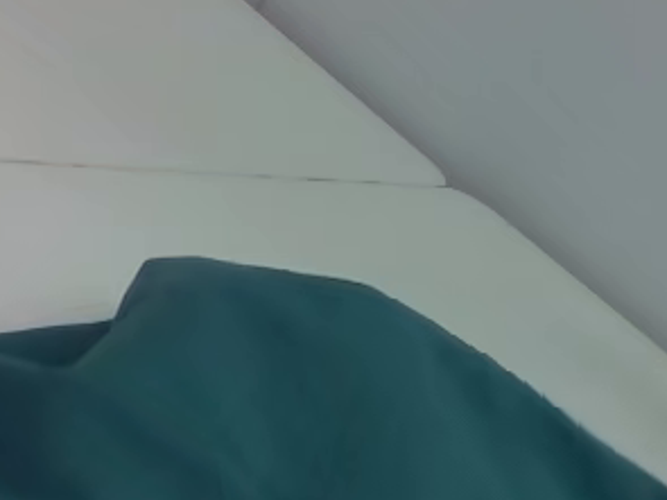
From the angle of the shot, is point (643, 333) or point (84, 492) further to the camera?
point (643, 333)

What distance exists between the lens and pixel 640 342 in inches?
30.34

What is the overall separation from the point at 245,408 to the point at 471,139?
50.1 centimetres

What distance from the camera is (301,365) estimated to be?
0.410 metres

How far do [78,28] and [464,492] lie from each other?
0.364 metres

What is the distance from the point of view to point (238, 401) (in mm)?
387

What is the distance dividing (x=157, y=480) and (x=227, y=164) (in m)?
0.311

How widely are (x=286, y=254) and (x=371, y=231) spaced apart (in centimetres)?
9.9

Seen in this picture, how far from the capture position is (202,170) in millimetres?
611

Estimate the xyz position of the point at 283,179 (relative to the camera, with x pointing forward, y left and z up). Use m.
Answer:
(0.666, 0.024, 0.034)

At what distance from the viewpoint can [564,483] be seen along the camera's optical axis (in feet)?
1.477

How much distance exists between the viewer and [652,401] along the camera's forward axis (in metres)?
0.690

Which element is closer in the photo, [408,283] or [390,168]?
[408,283]

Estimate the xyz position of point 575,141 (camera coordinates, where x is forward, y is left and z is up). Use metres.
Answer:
(0.830, -0.145, 0.065)

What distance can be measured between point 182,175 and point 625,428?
234 millimetres

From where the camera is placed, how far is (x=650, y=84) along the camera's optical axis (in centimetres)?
80.7

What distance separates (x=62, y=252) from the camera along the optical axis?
18.51 inches

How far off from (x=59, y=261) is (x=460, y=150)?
0.443m

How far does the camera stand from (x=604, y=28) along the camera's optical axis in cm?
81.9

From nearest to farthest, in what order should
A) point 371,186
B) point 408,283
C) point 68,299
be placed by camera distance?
point 68,299
point 408,283
point 371,186

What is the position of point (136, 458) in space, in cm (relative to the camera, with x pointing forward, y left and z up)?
(34.7, 5.0, -5.3)

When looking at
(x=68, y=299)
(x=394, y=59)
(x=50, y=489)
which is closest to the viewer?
(x=50, y=489)

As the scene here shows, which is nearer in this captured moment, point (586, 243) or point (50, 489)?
point (50, 489)
